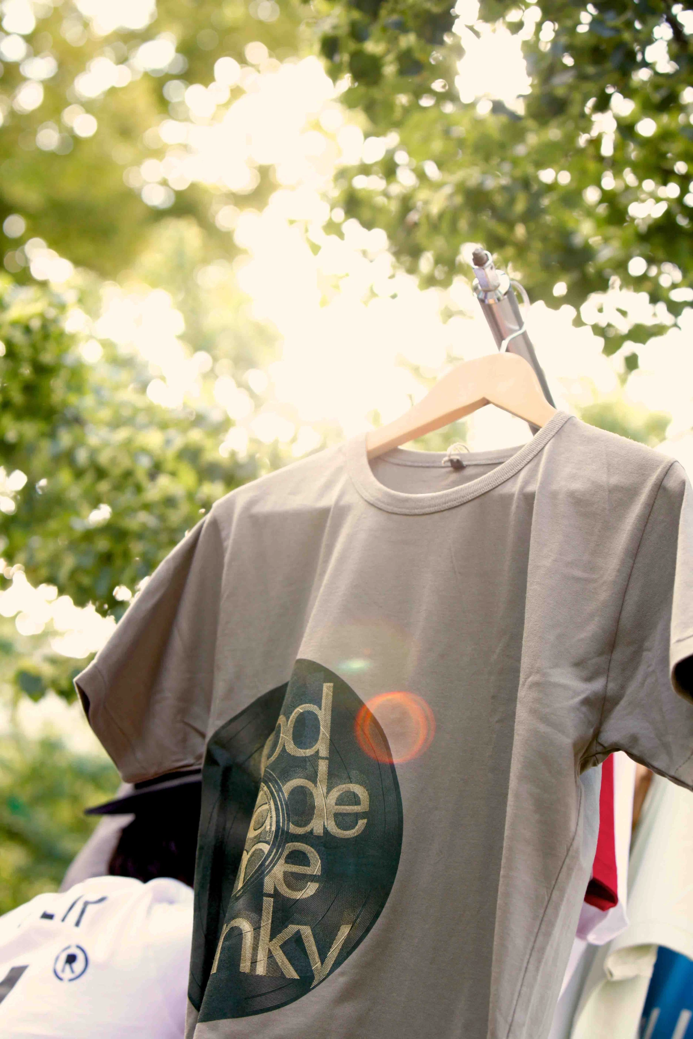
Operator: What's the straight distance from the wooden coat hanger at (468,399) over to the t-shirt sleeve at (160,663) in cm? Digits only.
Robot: 31.6
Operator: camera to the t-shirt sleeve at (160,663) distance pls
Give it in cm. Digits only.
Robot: 86.1
